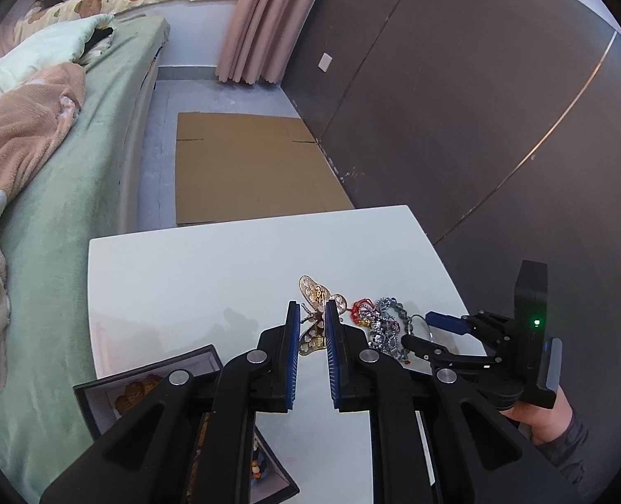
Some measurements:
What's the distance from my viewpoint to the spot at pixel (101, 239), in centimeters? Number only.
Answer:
18.6
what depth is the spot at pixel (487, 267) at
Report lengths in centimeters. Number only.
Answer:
57.9
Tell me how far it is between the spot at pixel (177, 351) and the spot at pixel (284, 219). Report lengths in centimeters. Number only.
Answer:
18.1
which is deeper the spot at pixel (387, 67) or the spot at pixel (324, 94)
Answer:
spot at pixel (324, 94)
